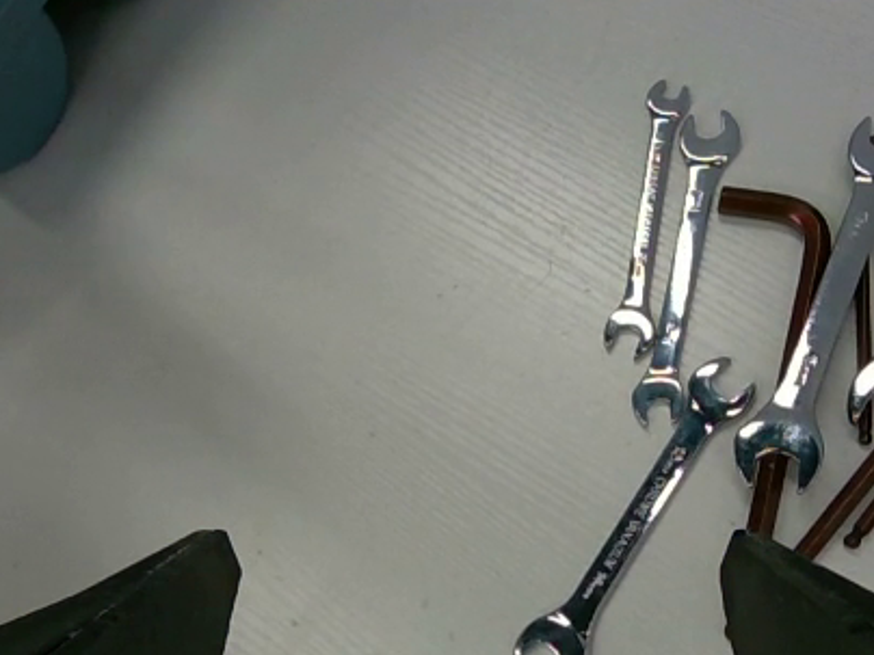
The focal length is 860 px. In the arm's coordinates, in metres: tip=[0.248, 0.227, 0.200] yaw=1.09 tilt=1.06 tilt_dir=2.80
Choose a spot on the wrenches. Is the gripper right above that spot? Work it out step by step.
Wrenches: at (676, 282)
Going straight down, the gripper lands at: (603, 571)
Error right in the picture ≈ 0.033 m
Error up in the picture ≈ 0.116 m
Picture right, in the arm's axes = (cos(yaw), sin(yaw)) = (cos(1.09), sin(1.09)) = (0.462, 0.887)
Picture up, in the arm's axes = (-sin(yaw), cos(yaw)) = (-0.887, 0.462)
Move = error right × picture right + error up × picture up = 0.033 × (0.462, 0.887) + 0.116 × (-0.887, 0.462) = (-0.088, 0.083) m
Target = tip + move = (0.248, 0.227) + (-0.088, 0.083) = (0.160, 0.310) m
Distance to move = √((-0.088)² + 0.083²) = 0.121 m
Lined up (within 0.02 m)? 0.121 ≥ 0.02, so no
